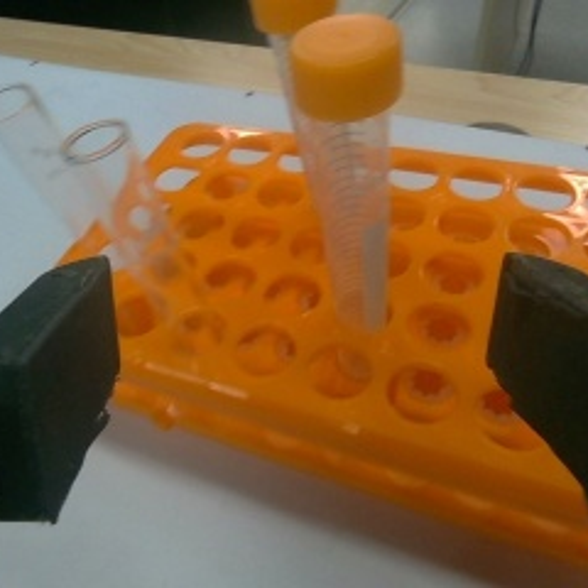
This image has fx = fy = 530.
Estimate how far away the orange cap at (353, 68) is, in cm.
9.3
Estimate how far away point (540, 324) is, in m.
0.085
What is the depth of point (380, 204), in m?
0.120
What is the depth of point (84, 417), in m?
0.083
